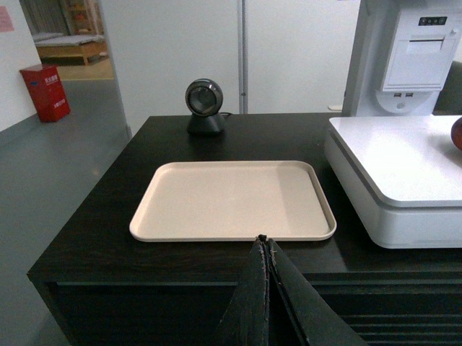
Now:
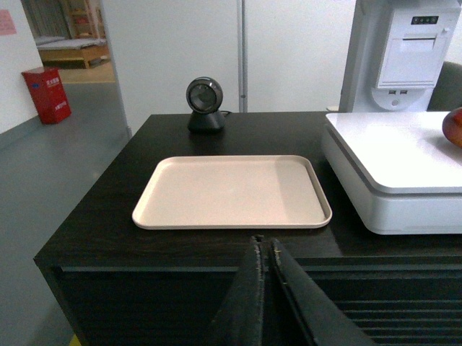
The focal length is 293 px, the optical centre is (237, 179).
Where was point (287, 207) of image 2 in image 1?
[290, 217]
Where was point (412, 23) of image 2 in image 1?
[419, 24]
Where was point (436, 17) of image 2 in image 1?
[444, 18]
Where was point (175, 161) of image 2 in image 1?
[174, 167]
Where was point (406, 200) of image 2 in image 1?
[414, 214]
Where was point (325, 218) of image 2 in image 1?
[330, 229]
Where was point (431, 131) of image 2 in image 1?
[438, 136]
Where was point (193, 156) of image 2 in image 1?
[192, 161]
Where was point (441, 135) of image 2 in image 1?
[449, 142]
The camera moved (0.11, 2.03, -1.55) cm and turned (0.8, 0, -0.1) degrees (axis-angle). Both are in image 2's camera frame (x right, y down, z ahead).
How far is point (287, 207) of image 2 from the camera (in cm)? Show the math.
Same point in image 1: (290, 217)
Lens distortion: small
Without the rotation = (290, 217) rotated by (-0.8, 0, 0.1) degrees = (290, 221)
Parallax in y = 221 - 207 = 14 px
Pixels from centre = 221 - 179 = 42 px
Depth = (focal length · move down - pixels from centre · move ahead) / parallax = (293 · 2.03 - 42 · (-1.55)) / 14 = (594.79 - (-65.1)) / 14 = 659.89 / 14 = 47.1 cm
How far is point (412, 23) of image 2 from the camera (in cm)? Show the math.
Same point in image 1: (419, 24)
Lens distortion: small
Without the rotation = (419, 24) rotated by (-0.8, 0, 0.1) degrees = (418, 30)
Parallax in y = 30 - 23 = 7 px, too small to triangulate
Depth by eye ≈ 54.1 cm
